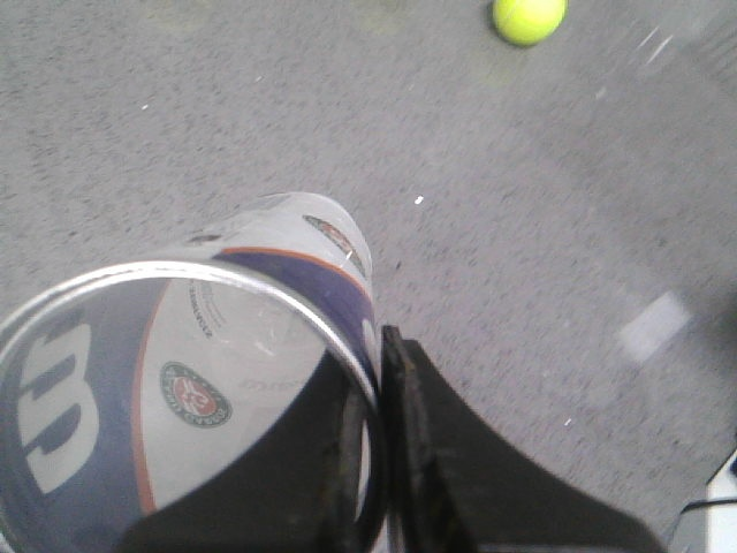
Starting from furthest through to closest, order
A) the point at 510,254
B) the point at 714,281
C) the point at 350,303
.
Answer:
the point at 714,281, the point at 510,254, the point at 350,303

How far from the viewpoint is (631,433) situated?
0.392 meters

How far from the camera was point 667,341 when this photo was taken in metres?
0.435

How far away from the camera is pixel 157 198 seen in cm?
37.6

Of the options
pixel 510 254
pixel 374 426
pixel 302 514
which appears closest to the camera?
pixel 302 514

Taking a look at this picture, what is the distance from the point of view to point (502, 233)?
43.9cm

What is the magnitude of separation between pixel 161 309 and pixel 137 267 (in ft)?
0.209

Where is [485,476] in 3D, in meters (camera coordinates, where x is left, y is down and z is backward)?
(-0.014, 0.028, -0.070)

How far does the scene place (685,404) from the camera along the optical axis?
0.414m

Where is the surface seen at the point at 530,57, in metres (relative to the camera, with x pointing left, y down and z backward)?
(-0.154, -0.185, -0.543)

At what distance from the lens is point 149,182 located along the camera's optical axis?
38.0 cm

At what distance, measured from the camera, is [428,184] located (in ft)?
1.447

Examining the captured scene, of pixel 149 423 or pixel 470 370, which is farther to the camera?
pixel 470 370

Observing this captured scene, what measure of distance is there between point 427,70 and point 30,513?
45.1 centimetres

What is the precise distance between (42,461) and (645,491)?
374 millimetres

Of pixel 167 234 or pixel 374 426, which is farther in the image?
pixel 167 234

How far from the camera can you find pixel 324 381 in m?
0.099

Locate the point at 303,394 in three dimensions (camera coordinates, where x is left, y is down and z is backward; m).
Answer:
(0.011, 0.024, -0.096)

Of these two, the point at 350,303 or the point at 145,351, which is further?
the point at 145,351

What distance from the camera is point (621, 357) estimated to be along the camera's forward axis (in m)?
0.417

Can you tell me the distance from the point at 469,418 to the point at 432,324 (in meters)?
0.303

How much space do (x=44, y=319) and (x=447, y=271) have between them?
0.322 metres

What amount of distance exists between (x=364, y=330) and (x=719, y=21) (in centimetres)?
73.7
